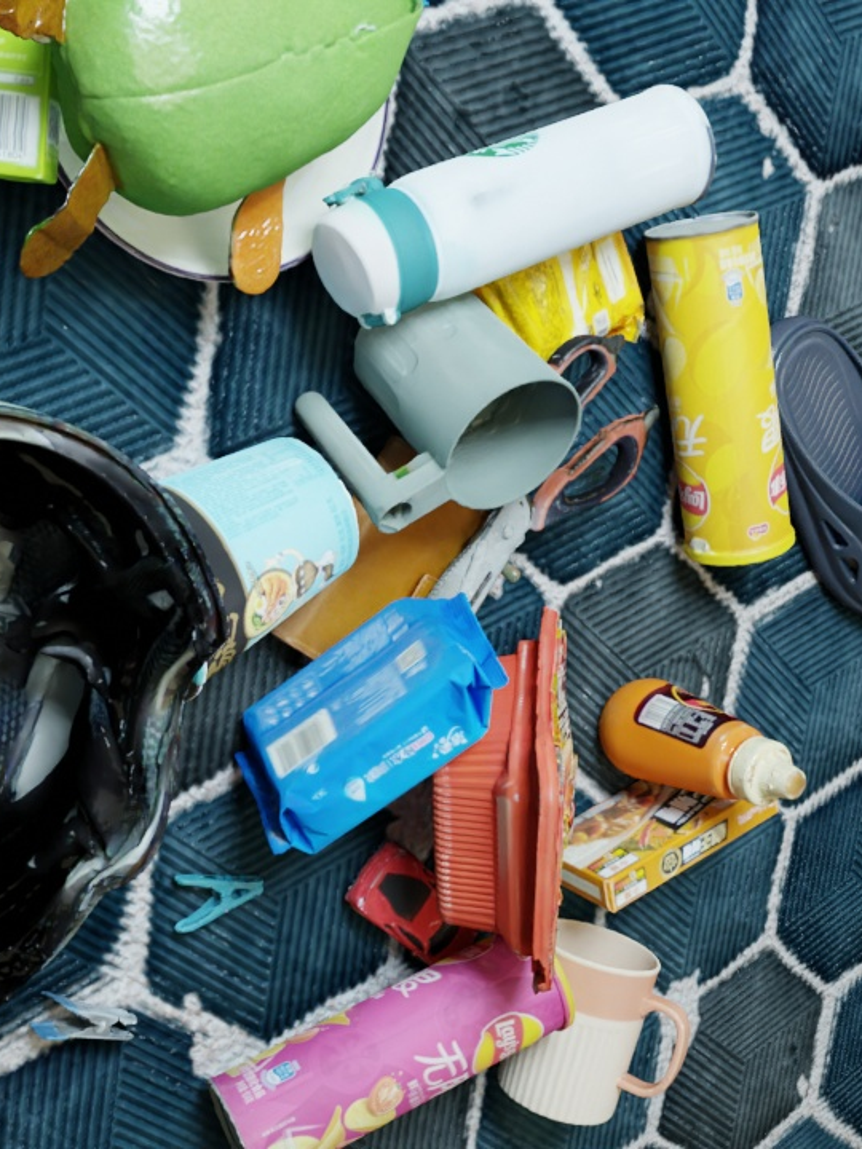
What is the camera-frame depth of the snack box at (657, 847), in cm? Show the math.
Edges: (602, 907), (774, 801)
Physical size parallel to the image plane: about 13.2 cm
Apparent size = sqrt((774 - 602)^2 + (907 - 801)^2) = 202 px
Focal length: about 1460 px
Depth = focal length * physical size / apparent size = 1460 * 13.2 / 202 = 95.4 cm
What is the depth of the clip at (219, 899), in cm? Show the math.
Edges: (174, 882), (263, 882)
Physical size parallel to the image plane: about 5.0 cm
Apparent size = 263 - 174 = 89 px
Depth = focal length * physical size / apparent size = 1460 * 5.0 / 89 = 82.0 cm
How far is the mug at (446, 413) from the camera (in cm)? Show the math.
Edges: (372, 523), (569, 382)
Physical size parallel to the image plane: about 12.8 cm
Apparent size = sqrt((569 - 372)^2 + (523 - 382)^2) = 242 px
Depth = focal length * physical size / apparent size = 1460 * 12.8 / 242 = 77.2 cm
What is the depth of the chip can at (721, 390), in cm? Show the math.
Edges: (699, 216), (739, 566)
Physical size parallel to the image plane: about 22.2 cm
Apparent size = sqrt((739 - 699)^2 + (566 - 216)^2) = 352 px
Depth = focal length * physical size / apparent size = 1460 * 22.2 / 352 = 92.1 cm
